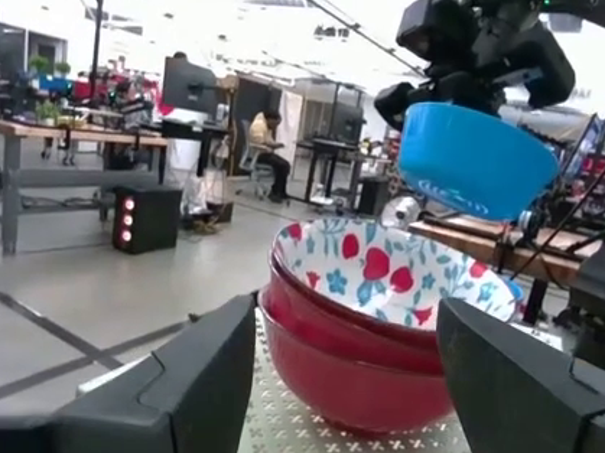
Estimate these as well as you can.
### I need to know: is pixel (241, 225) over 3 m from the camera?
yes

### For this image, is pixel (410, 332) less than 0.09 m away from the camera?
no

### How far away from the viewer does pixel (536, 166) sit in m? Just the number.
0.31

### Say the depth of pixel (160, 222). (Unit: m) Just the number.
3.93

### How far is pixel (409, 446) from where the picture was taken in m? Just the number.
0.22

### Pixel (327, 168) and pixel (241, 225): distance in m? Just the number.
1.42

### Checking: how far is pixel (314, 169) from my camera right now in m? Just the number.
5.97

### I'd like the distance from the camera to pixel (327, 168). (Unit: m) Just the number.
6.02

